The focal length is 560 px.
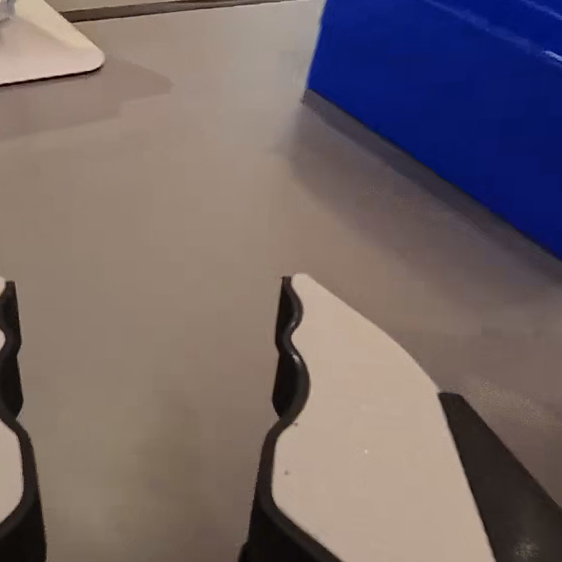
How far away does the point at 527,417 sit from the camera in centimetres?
31.3

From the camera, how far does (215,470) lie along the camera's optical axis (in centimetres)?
23.0

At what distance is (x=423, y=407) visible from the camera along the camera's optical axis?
93mm

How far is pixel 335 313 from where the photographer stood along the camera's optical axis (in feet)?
0.376

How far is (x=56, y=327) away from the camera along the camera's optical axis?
253mm

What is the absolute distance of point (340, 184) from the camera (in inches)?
16.81

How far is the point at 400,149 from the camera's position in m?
0.490

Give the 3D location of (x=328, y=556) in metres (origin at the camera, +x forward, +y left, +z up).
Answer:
(0.066, -0.005, -0.033)

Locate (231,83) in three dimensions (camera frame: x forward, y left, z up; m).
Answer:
(0.499, 0.051, 0.170)

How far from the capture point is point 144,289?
0.953ft

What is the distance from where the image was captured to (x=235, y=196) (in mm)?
379
